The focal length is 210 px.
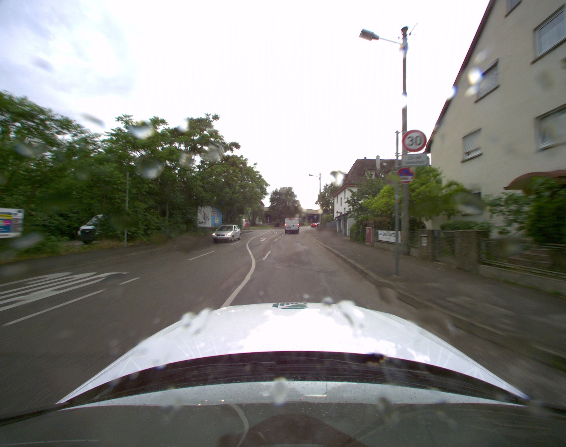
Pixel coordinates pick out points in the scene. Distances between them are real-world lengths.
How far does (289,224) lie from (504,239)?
2452cm

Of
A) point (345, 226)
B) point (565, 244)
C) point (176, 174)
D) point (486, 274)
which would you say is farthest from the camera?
point (345, 226)

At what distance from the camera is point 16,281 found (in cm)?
561

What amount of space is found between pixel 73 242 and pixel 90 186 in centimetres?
353

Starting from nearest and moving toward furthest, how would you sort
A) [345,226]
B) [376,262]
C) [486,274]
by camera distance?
[486,274], [376,262], [345,226]

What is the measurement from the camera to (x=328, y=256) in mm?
9671

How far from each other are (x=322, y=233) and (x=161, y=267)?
74.6 ft

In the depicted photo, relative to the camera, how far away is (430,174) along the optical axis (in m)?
10.2

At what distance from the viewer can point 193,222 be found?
21177mm

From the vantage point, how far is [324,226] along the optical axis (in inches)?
1348

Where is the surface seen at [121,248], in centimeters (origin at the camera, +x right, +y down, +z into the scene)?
(-872, 136, 1114)

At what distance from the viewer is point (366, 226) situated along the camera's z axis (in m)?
14.8

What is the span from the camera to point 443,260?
7.64m

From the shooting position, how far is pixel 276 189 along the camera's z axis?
253ft

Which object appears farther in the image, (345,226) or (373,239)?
(345,226)

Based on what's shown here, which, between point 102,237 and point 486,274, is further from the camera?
point 102,237

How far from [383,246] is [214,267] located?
8.93m

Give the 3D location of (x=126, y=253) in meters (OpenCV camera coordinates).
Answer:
(-7.60, 1.45, 10.06)

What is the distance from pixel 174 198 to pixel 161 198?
0.85 metres

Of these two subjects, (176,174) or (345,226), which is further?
(345,226)

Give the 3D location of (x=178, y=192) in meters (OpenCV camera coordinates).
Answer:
(-8.50, -2.34, 16.66)

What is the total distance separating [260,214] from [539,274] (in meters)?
60.4

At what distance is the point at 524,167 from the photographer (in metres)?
8.00
